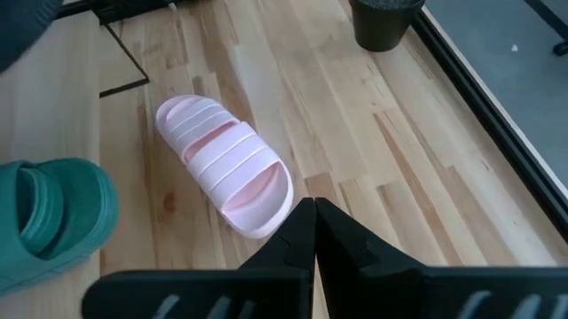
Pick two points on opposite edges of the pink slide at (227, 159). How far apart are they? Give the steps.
Actual span: about 9.3 cm
Edges: (198, 183), (258, 136)
Span in the image = sqrt((258 - 198)^2 + (183 - 136)^2) = 76 px
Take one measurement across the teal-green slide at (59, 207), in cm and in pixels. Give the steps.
Actual span: about 9.7 cm
Edges: (59, 159), (59, 273)
Span in the image = 273 - 159 = 114 px
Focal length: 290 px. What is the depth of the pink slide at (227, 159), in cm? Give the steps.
Distance = focal length * actual span / span in the image = 290 * 9.3 / 76 = 35.5 cm
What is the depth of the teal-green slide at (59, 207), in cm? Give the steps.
Distance = focal length * actual span / span in the image = 290 * 9.7 / 114 = 24.7 cm
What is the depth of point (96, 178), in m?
0.240
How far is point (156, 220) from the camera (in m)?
0.418
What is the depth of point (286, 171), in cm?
35.5
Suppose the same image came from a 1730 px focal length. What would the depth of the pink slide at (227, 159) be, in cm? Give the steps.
Distance = focal length * actual span / span in the image = 1730 * 9.3 / 76 = 211.7 cm
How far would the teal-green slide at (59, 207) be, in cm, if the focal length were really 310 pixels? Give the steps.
Distance = focal length * actual span / span in the image = 310 * 9.7 / 114 = 26.4 cm
